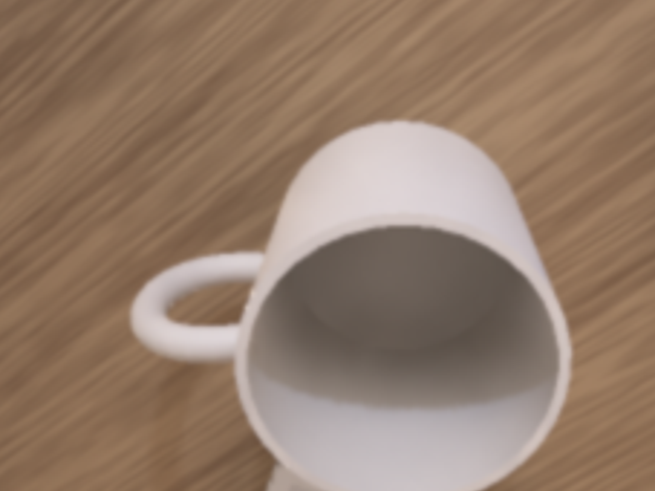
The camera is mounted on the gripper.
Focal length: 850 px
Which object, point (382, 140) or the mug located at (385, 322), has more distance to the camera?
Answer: The mug located at (385, 322).
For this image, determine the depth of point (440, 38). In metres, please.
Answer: Approximately 0.280 metres.
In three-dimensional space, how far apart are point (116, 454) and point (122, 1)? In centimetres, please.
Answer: Approximately 17.2 centimetres.
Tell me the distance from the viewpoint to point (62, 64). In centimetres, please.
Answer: Approximately 29.2 centimetres.
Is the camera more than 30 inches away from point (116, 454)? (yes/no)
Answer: No.
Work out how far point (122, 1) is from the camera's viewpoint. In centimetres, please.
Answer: Approximately 28.4 centimetres.
